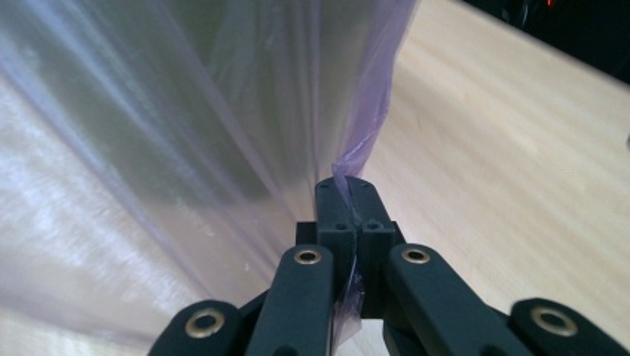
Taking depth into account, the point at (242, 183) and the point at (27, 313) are 109 millimeters apart.
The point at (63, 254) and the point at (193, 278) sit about 59 millimeters from each other.
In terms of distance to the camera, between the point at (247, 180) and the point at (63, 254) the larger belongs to the point at (247, 180).
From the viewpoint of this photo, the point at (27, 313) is 133 millimeters away.
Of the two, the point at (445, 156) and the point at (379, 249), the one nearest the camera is the point at (379, 249).
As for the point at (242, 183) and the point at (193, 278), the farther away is the point at (242, 183).
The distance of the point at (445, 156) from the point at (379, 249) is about 171 millimeters.
